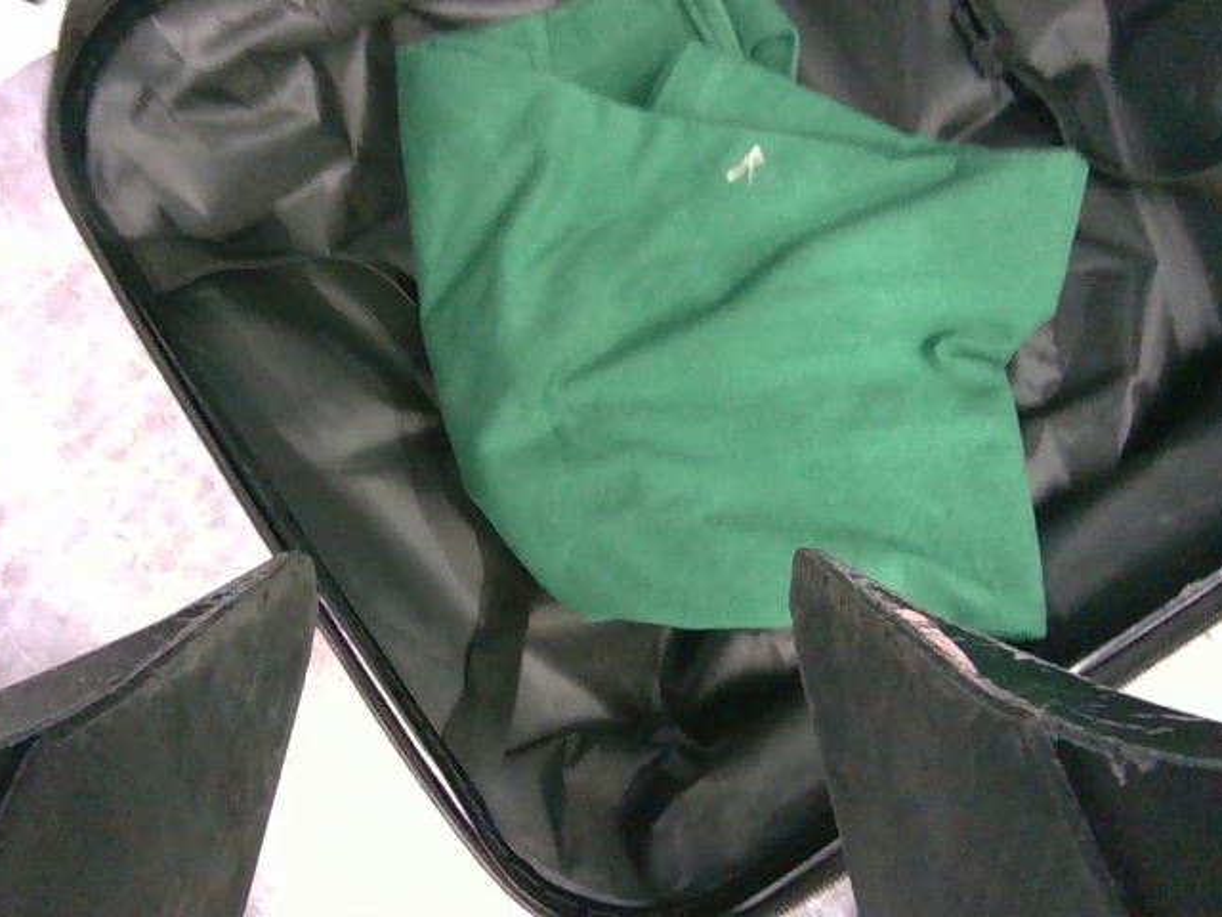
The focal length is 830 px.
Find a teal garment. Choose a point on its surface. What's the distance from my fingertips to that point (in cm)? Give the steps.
Where the fingertips would meet: pixel (548, 564), depth ≈ 14.9 cm
Teal garment: pixel (739, 277), depth ≈ 31.1 cm
Forward = object depth - fingertip depth = 31.1 - 14.9 = 16.2 cm
Right of the fingertips ≈ 7.0 cm
Down from the fingertips ≈ -8.8 cm
Distance = √(forward² + right² + down²) = √(16.2² + 7.0² + (-8.8)²) = 19.7 cm
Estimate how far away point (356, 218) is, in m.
0.358
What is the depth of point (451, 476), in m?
0.348
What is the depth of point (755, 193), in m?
0.318
